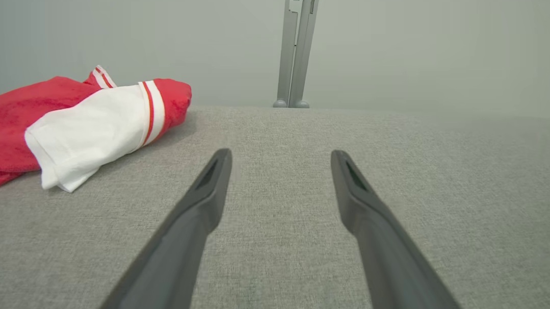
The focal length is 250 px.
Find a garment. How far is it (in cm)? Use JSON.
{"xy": [83, 135], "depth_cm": 23.4}
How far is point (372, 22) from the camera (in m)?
0.607
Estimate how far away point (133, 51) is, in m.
0.598
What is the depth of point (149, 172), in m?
0.238
